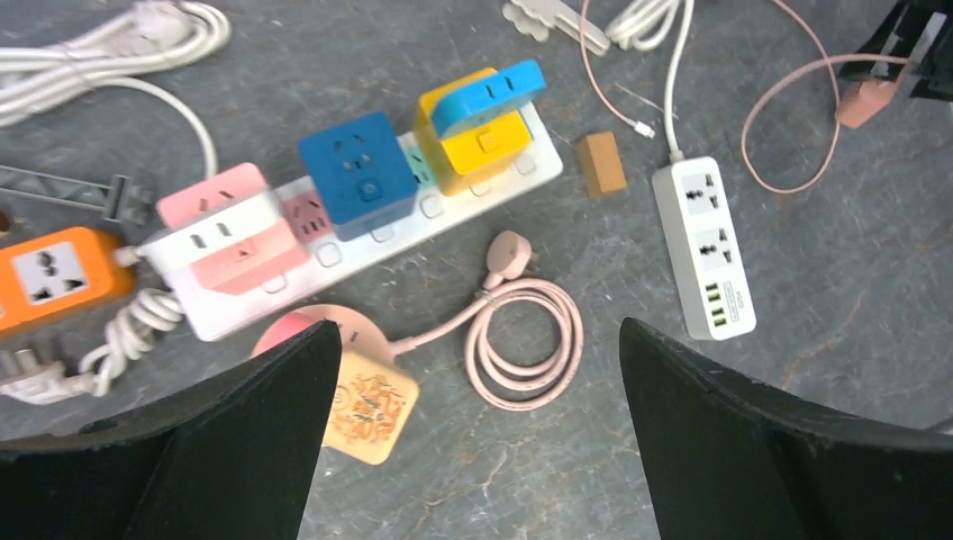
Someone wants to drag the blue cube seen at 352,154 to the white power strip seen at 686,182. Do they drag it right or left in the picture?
right
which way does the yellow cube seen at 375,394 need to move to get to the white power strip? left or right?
right
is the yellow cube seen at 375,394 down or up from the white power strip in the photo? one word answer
down
